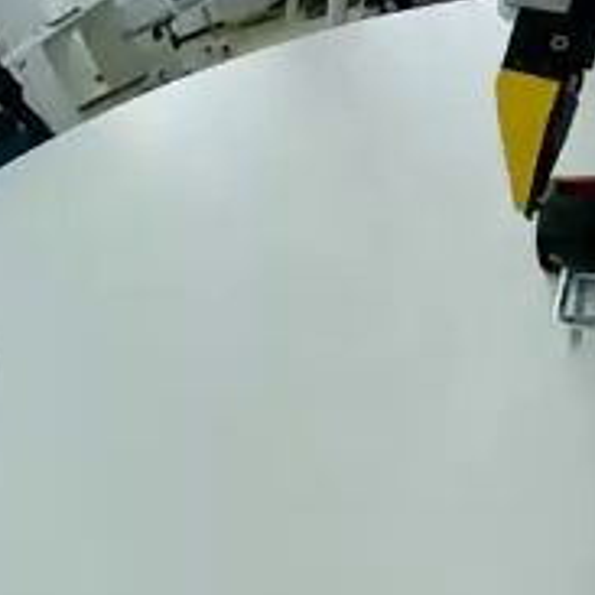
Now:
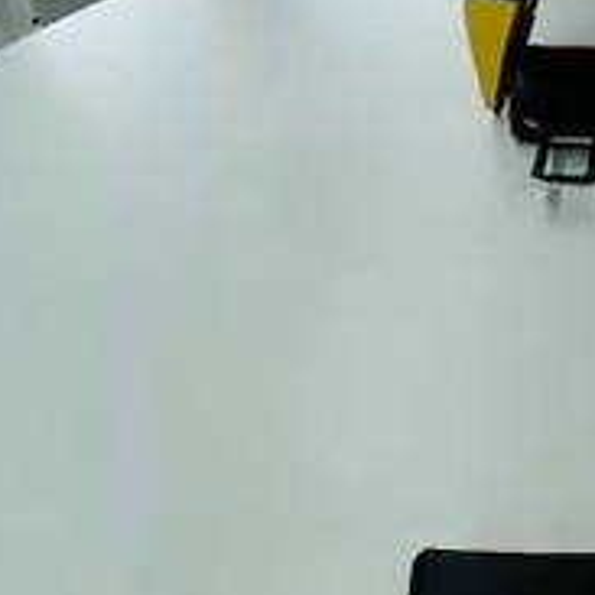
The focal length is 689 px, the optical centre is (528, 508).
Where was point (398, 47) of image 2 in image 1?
[444, 155]
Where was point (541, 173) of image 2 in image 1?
[562, 310]
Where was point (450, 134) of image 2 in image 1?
[489, 244]
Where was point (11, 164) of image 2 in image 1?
[88, 251]
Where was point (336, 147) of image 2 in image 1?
[388, 266]
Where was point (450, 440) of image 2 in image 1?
[481, 555]
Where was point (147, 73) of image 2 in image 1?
[213, 167]
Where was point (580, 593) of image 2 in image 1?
out of view
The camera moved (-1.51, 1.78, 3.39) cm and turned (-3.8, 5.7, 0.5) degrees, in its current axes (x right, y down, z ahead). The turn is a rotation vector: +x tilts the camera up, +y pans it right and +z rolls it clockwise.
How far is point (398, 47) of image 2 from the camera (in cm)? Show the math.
In image 1: (444, 155)
Lens distortion: too large to triangulate
Depth ≈ 28.2 cm
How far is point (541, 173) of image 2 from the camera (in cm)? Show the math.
In image 1: (562, 310)
Lens distortion: too large to triangulate
Depth ≈ 21.1 cm
